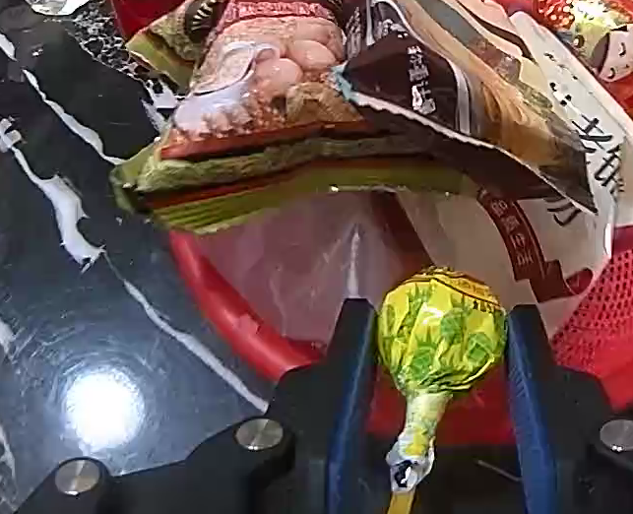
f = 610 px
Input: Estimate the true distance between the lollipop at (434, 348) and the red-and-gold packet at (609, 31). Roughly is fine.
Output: They're about 128 millimetres apart.
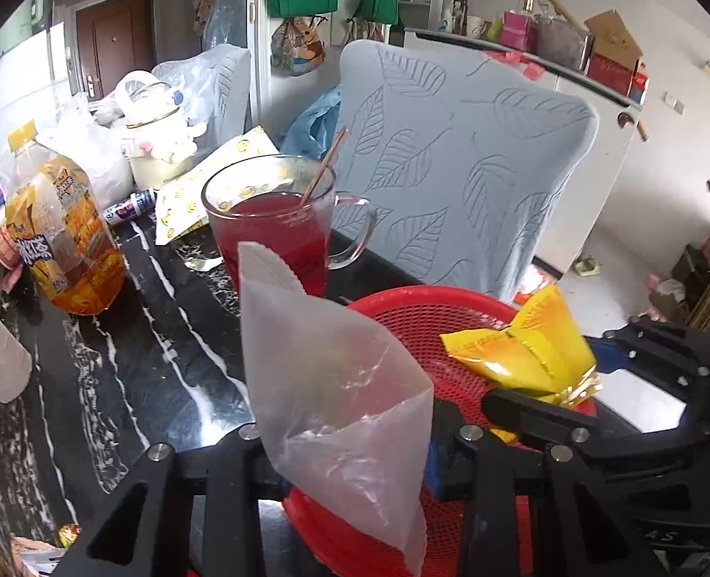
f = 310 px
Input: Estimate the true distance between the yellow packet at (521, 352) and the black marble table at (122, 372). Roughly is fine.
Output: They're about 274 millimetres apart.
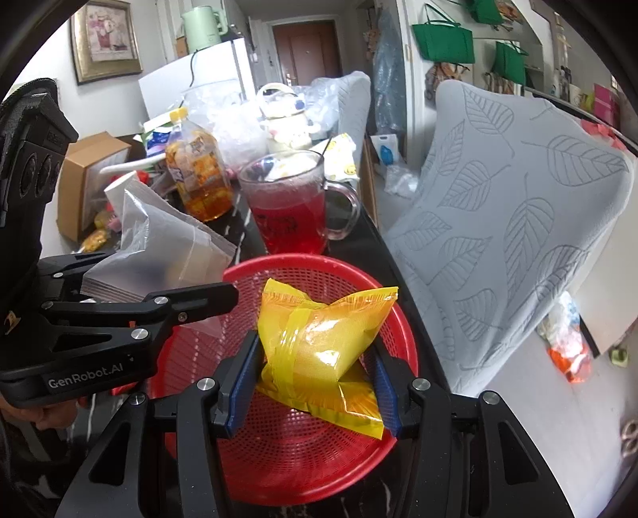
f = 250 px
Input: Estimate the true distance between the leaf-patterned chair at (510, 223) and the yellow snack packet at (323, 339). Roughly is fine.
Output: They're about 368 millimetres apart.
